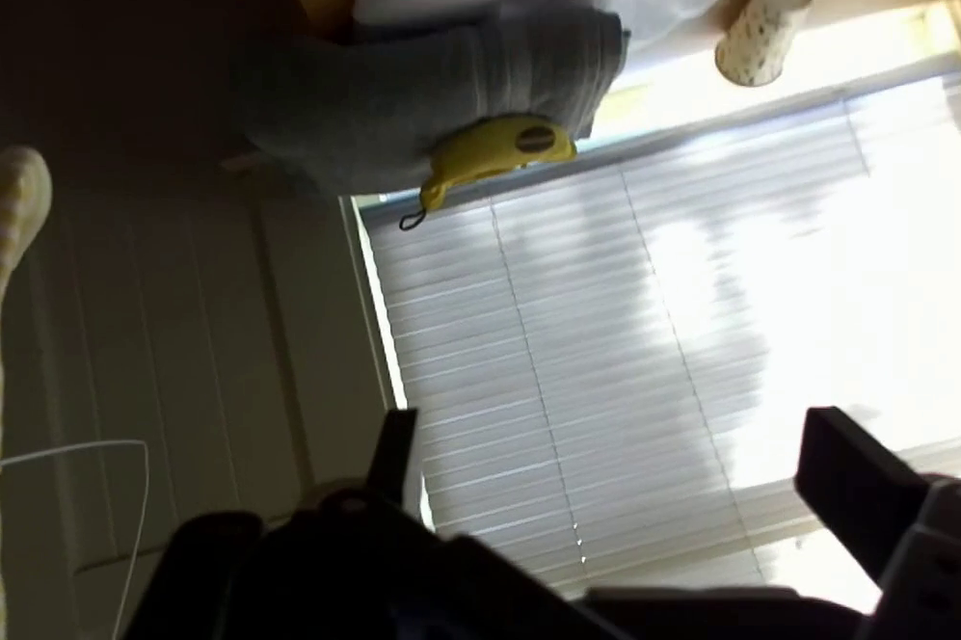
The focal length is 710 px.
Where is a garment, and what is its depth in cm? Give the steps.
Pixel: (349, 110)
Edge pixels: (241, 125), (609, 85)
Size in the image = sqrt((609 - 241)^2 + (125 - 85)^2) = 370 px
True size ≈ 38.8 cm
Depth = focal length * true size / size in the image = 710 * 38.8 / 370 = 74.5 cm
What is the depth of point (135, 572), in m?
0.885
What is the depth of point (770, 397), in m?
0.919
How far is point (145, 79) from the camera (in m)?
0.996
